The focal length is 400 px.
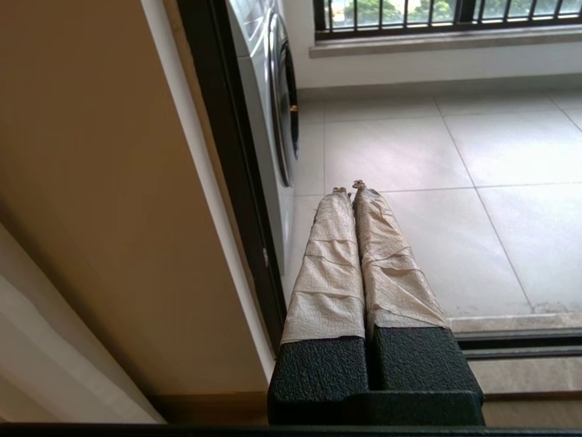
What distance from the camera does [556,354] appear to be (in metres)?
0.971

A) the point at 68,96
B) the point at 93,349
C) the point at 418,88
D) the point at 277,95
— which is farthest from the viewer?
the point at 418,88

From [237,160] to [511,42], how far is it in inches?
78.54

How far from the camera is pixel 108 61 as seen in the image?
43.4 centimetres

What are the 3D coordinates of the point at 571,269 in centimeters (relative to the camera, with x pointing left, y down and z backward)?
(-89.7, 16.4, -119.1)

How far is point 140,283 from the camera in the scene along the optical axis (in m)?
0.687

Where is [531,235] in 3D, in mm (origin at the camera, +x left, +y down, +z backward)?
(-844, 58, -1323)

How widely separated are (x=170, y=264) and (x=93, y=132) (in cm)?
24.5

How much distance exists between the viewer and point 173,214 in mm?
576

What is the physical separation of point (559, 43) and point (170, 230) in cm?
225.7

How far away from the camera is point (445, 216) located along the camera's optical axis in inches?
57.22

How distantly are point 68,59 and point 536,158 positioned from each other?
1.782 metres

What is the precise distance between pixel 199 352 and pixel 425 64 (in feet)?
6.271

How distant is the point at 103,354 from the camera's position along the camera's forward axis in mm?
759

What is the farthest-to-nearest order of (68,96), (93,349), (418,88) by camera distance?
(418,88) → (93,349) → (68,96)

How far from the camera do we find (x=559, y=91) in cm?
205.8

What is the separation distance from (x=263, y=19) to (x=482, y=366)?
1.039 meters

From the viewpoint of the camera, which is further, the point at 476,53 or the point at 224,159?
the point at 476,53

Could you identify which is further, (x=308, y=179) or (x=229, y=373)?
(x=308, y=179)

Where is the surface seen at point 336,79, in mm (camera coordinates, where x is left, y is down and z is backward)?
(-258, -780, -2202)

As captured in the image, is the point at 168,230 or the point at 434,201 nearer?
the point at 168,230

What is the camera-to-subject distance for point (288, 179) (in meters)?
1.191

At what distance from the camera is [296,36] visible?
2064 mm
